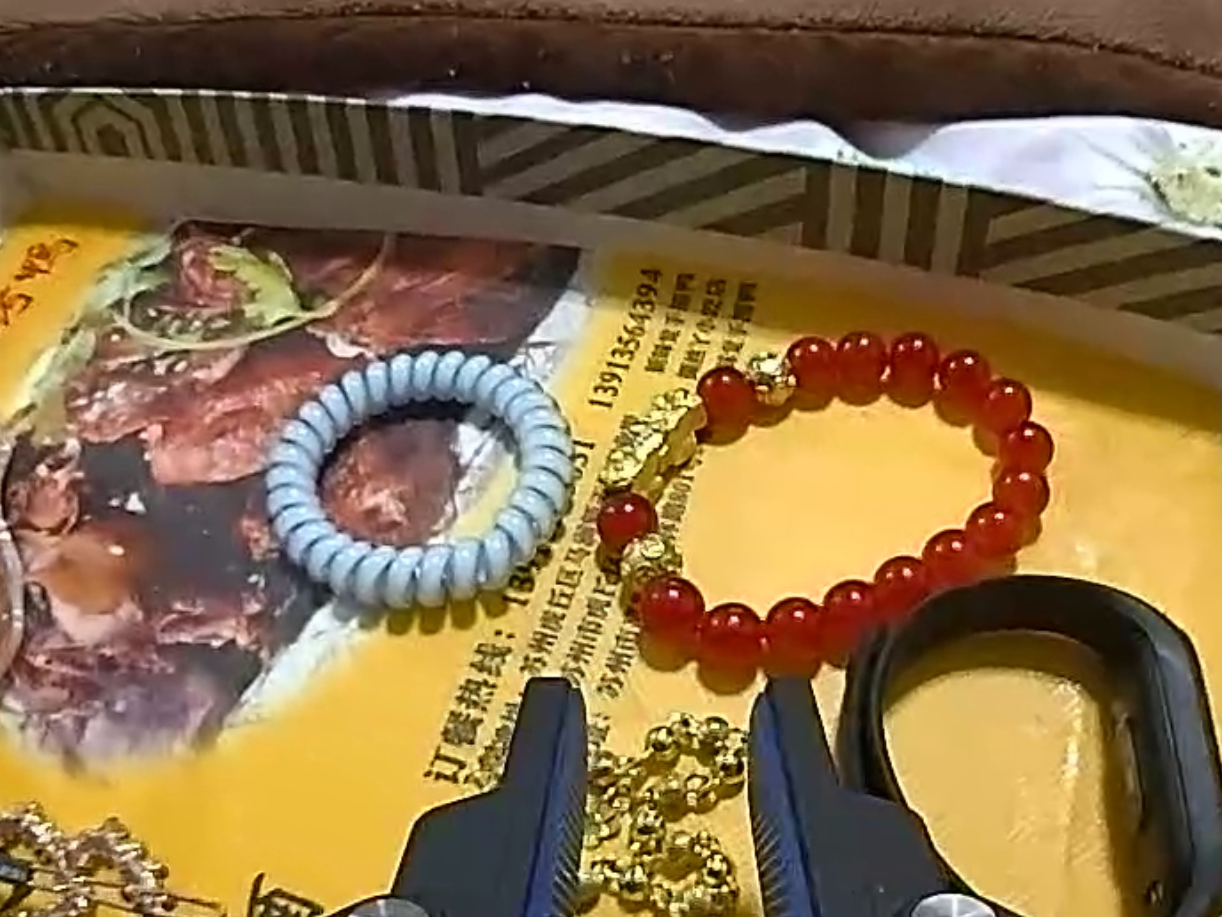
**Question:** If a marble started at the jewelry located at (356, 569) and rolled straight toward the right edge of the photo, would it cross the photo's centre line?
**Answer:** yes

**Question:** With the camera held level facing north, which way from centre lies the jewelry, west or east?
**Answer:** west

